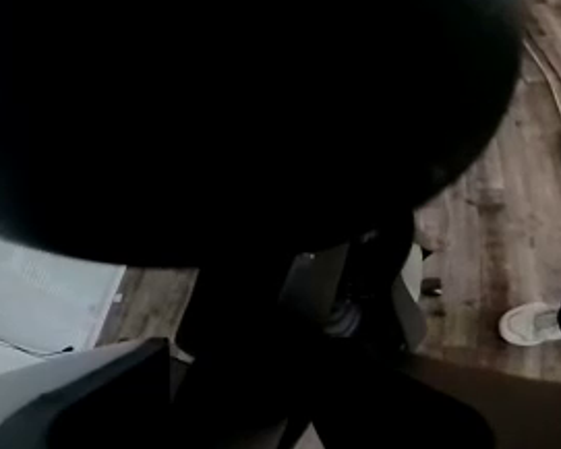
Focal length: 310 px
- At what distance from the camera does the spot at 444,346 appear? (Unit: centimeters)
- About 93.2 cm.
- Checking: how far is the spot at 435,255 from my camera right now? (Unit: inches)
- 42.0 in.
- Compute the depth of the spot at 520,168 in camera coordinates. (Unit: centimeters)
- I'd say 103.3 cm.
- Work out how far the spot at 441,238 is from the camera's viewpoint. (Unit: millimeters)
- It's roughly 1080 mm from the lens.
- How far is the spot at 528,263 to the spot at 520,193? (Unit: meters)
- The distance is about 0.263 m.
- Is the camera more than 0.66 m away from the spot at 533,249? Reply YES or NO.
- YES.
